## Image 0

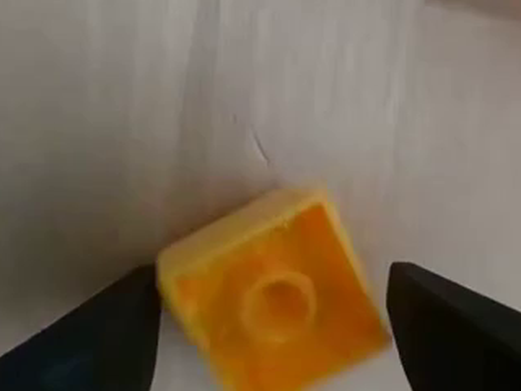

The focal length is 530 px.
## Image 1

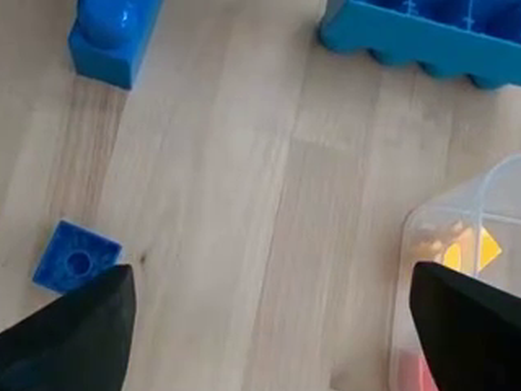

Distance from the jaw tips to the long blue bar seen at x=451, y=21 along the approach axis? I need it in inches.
7.4 inches
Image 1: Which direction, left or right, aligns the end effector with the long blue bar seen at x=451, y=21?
right
